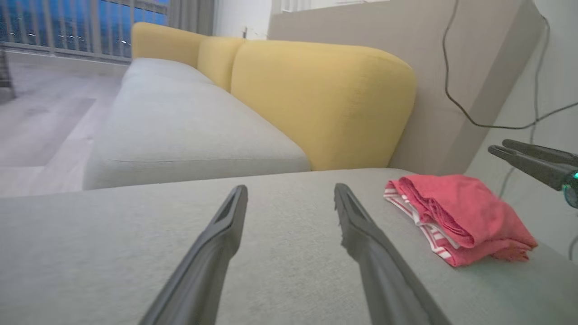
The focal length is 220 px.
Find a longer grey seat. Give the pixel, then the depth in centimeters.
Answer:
[180,122], 62.1 centimeters

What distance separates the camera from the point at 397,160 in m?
0.778

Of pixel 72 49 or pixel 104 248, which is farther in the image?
pixel 72 49

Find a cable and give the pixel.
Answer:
(447,91)

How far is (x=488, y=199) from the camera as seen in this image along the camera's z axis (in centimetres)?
33.8

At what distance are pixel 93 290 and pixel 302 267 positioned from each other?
193mm

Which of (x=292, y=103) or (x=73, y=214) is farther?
(x=292, y=103)

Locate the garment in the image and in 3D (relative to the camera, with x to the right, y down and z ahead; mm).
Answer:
(460, 216), at (251, 90, 312)

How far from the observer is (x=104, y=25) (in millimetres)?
2433

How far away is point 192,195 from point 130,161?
9.05 inches

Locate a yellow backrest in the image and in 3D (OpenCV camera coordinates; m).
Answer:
(316, 99), at (0.092, -0.182, 0.718)

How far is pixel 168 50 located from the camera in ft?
6.659

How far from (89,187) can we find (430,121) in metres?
0.909

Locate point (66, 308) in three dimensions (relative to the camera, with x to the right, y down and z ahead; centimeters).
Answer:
(-17.3, 12.1, 15.9)

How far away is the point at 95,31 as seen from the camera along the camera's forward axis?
241.4 cm

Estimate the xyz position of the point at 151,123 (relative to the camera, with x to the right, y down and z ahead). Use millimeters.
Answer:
(-363, -86, 579)

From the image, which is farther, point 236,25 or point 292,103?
point 236,25

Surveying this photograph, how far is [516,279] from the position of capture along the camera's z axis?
0.303 meters

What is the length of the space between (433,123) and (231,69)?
1192 millimetres

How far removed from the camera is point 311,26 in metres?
1.223

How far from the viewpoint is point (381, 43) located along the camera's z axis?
84.5cm
